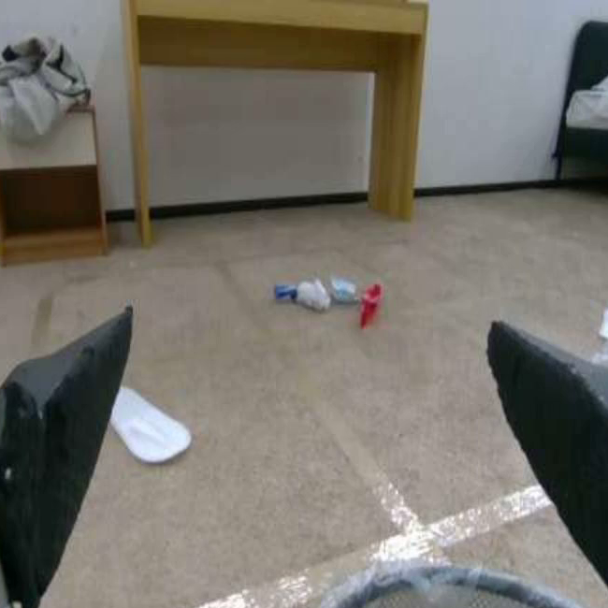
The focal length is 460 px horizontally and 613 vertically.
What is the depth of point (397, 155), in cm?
238.2
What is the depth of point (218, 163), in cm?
241.8
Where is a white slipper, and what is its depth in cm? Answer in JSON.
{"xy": [155, 438], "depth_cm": 87.1}
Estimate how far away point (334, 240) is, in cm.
206.6
